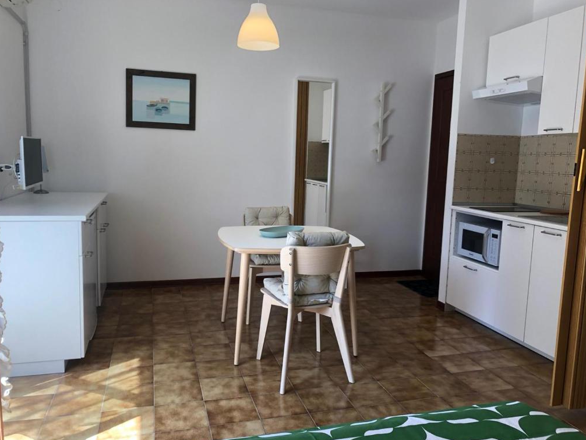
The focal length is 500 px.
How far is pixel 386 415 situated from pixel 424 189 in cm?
325

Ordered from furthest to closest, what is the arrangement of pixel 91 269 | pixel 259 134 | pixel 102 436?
pixel 259 134
pixel 91 269
pixel 102 436

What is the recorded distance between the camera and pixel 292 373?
9.67 feet

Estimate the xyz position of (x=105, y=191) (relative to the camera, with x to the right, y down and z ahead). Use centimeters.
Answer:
(-163, -25, 441)

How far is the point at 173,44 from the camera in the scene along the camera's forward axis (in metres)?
4.41

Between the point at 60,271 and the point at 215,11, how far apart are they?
2771 mm

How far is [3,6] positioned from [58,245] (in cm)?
164

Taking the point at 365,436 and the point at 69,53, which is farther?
the point at 69,53

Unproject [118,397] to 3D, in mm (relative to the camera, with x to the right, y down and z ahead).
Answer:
(-904, 916, 2613)

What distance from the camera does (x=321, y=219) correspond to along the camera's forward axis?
498 cm

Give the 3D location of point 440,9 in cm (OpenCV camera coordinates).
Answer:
(135, -193, 463)

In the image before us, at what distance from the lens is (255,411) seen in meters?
2.50

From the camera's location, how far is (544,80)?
3.50m

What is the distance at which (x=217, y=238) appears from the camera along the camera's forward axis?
4.76 metres

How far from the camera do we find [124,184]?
14.6 feet

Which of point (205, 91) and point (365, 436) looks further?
point (205, 91)

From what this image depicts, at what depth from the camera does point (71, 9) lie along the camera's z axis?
4153mm

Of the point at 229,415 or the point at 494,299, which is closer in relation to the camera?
the point at 229,415

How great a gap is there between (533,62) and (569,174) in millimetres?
867

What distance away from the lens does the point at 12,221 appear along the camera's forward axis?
2679 millimetres

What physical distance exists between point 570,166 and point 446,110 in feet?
4.97

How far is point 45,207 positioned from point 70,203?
0.29m

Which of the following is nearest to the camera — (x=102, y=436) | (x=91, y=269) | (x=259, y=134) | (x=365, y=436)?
(x=365, y=436)
